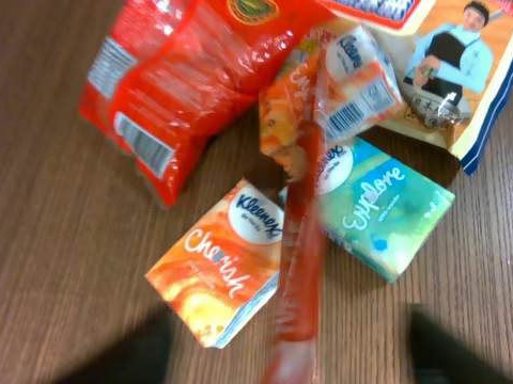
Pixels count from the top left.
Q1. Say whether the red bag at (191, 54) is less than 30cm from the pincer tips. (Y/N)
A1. Y

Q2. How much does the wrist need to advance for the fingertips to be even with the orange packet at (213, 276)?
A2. About 6.8cm

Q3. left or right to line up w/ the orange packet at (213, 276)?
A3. Left

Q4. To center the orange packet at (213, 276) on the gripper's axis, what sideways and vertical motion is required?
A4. Left 3.8cm, down 4.0cm

